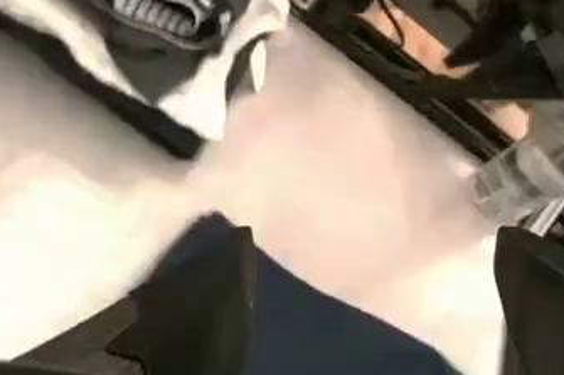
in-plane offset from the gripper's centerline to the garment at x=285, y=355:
Left: 4.5 centimetres / down: 26.3 centimetres.
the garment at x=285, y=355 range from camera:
46.8 centimetres.
